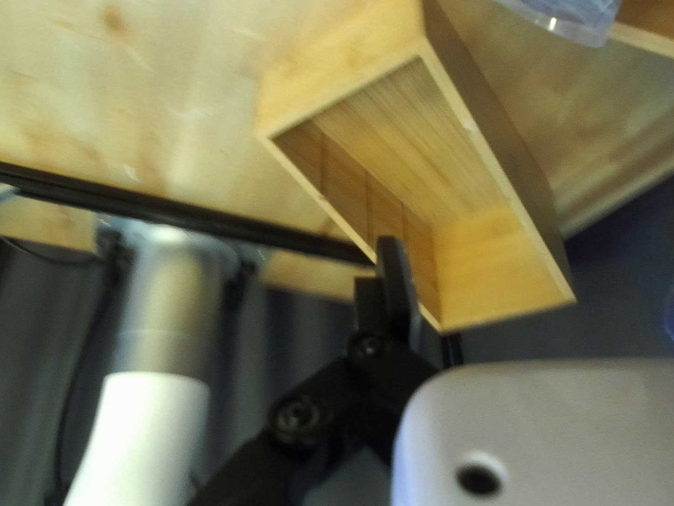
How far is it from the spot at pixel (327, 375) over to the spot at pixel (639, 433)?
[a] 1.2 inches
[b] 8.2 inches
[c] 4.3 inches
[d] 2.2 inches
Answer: d
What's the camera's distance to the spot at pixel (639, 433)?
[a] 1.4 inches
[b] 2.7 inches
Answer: b
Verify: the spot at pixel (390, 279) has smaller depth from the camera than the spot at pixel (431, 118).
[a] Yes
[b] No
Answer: a
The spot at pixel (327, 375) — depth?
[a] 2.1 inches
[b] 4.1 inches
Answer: b
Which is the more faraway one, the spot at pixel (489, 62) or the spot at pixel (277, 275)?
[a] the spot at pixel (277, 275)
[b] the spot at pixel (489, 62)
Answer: a
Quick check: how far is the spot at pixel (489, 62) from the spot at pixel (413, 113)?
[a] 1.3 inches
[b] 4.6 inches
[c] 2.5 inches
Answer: c
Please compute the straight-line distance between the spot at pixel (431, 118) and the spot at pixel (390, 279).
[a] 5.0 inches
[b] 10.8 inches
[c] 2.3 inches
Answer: b
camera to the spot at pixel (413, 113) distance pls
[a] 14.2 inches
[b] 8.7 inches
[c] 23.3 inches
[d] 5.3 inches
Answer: a
